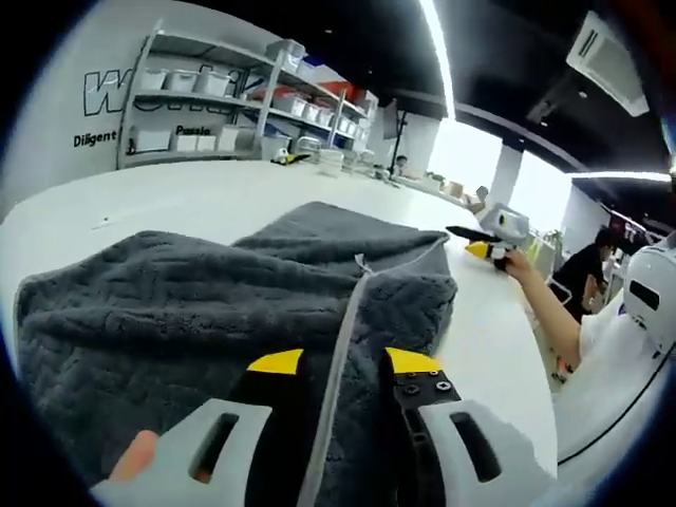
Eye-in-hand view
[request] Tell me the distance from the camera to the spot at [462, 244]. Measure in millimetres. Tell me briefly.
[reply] It's about 512 millimetres away.
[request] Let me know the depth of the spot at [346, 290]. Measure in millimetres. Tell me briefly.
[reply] Somewhere near 168 millimetres.
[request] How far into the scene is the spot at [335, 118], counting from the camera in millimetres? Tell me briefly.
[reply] I'd estimate 3105 millimetres.
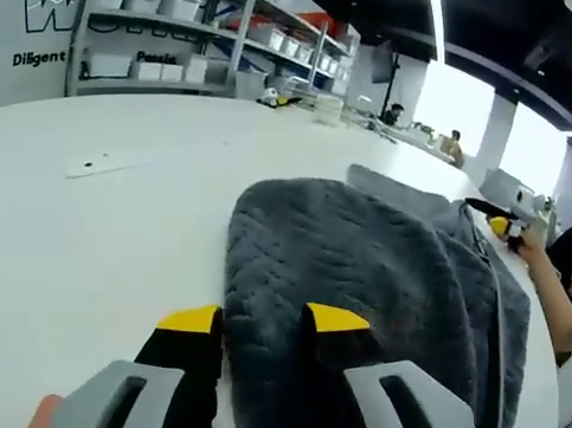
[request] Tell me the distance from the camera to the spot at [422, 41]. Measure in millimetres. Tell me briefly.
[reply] It's about 3993 millimetres away.
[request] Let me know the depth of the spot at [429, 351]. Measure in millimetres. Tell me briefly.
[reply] Somewhere near 119 millimetres.
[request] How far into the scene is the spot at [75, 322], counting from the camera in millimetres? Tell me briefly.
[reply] I'd estimate 84 millimetres.
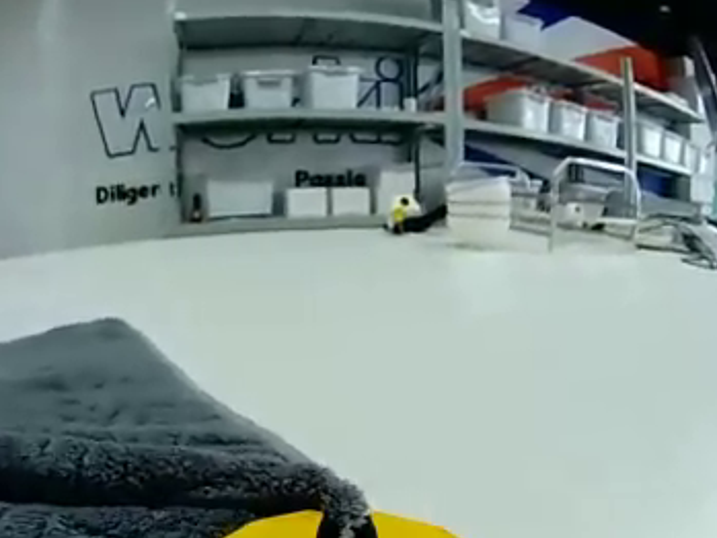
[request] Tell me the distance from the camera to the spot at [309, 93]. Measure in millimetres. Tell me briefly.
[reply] It's about 2074 millimetres away.
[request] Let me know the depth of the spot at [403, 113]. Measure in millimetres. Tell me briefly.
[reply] Somewhere near 2169 millimetres.
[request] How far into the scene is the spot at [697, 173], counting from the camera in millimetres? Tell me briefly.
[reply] I'd estimate 3115 millimetres.
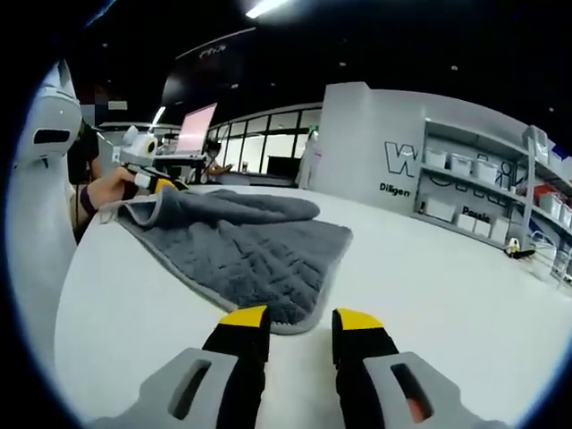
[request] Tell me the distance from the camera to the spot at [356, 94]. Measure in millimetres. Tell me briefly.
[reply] It's about 2338 millimetres away.
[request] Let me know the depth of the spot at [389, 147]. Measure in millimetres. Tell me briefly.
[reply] Somewhere near 2333 millimetres.
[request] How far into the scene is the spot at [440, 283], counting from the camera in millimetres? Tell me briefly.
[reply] I'd estimate 197 millimetres.
